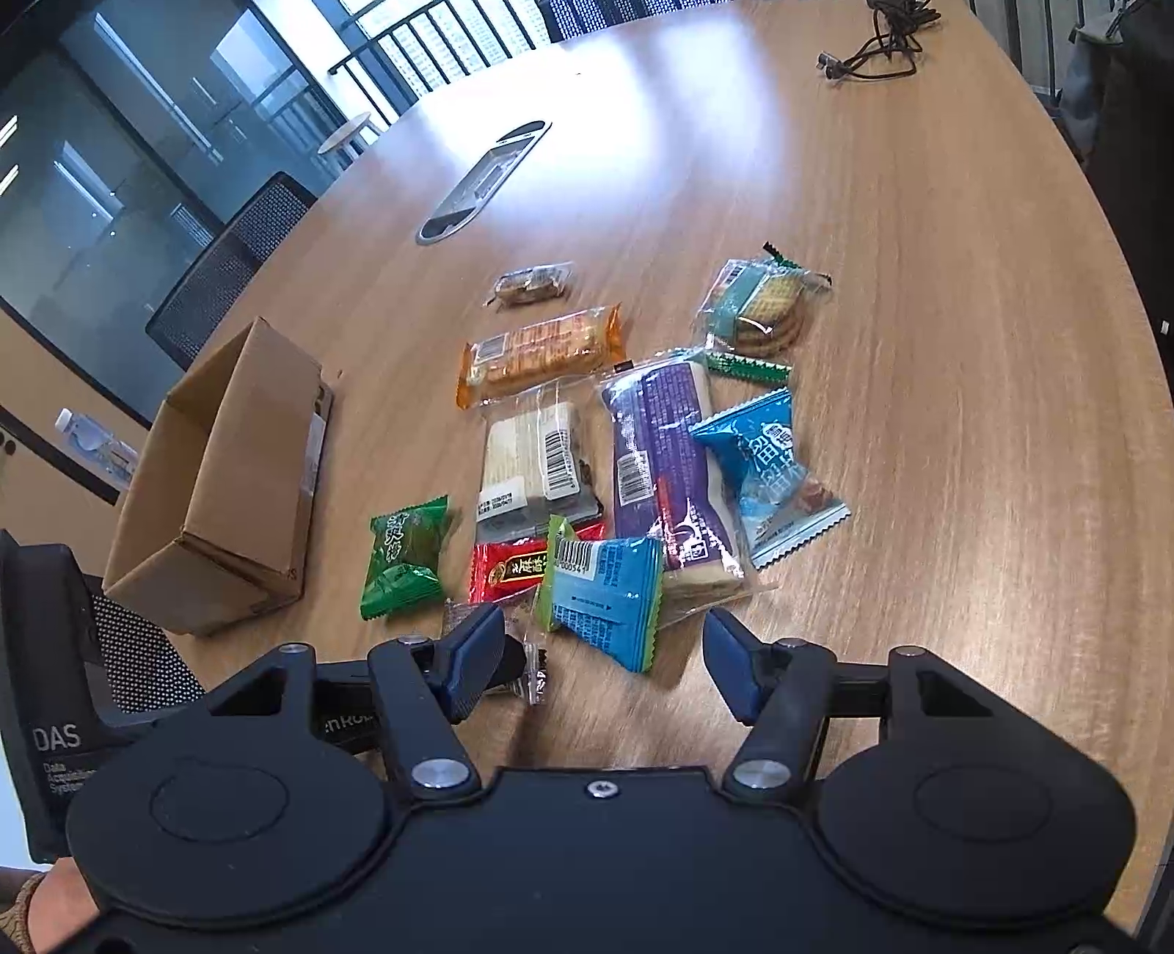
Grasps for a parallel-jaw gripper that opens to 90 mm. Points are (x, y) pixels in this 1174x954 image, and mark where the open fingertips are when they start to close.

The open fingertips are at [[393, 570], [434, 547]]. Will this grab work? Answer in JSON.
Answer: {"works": false, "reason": "too_narrow"}

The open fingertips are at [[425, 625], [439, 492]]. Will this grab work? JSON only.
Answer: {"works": true}

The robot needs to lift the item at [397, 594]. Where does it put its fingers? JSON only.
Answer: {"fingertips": [[412, 641], [416, 500]]}

